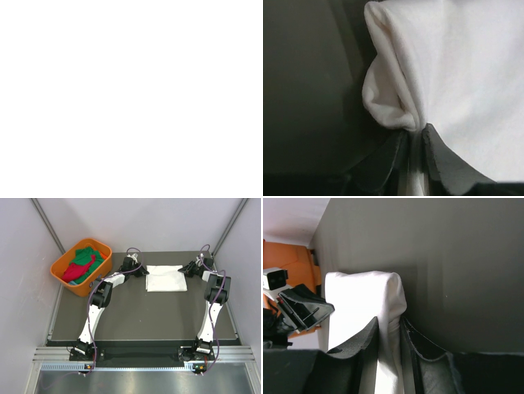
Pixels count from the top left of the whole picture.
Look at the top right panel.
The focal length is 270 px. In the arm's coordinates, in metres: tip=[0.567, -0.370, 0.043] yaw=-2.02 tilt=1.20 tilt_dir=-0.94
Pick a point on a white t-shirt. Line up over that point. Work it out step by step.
White t-shirt: at (464, 73)
Spot straight below the gripper: (397, 128)
Error right in the picture ≈ 0.043 m
Error up in the picture ≈ 0.035 m
Picture right, in the arm's axes = (cos(yaw), sin(yaw)) = (cos(-2.02), sin(-2.02)) = (-0.434, -0.901)
Picture up, in the arm's axes = (-sin(yaw), cos(yaw)) = (0.901, -0.434)
Move = error right · picture right + error up · picture up = 0.043 · (-0.434, -0.901) + 0.035 · (0.901, -0.434) = (0.013, -0.054) m
Target = tip + move = (0.567, -0.370) + (0.013, -0.054) = (0.580, -0.424) m
Length of the move = √(0.013² + (-0.054)²) = 0.056 m
Lined up to begin with (within 0.02 m)? 0.056 ≥ 0.02, so no
